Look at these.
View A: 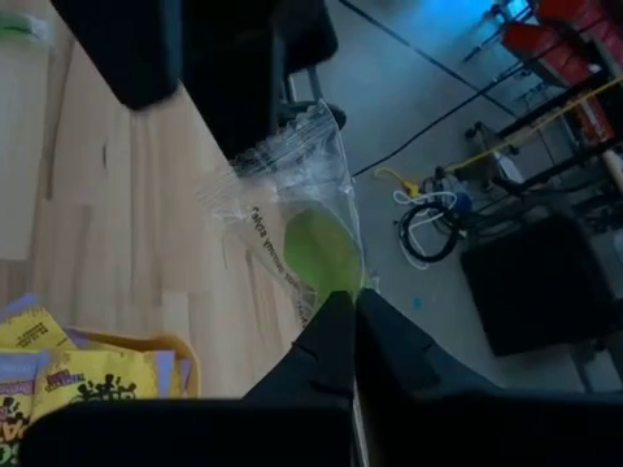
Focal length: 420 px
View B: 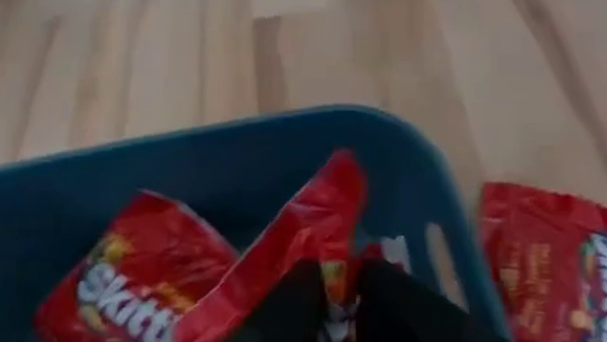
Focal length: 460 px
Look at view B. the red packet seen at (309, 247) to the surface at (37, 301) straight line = 11.6 centimetres
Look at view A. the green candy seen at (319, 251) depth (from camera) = 12.0 centimetres
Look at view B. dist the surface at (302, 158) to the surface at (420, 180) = 3.8 centimetres
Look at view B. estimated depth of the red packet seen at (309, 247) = 10.4 centimetres
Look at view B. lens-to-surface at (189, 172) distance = 14.7 centimetres
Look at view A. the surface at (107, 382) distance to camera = 23.7 centimetres
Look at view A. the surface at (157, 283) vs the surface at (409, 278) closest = The surface at (157, 283)
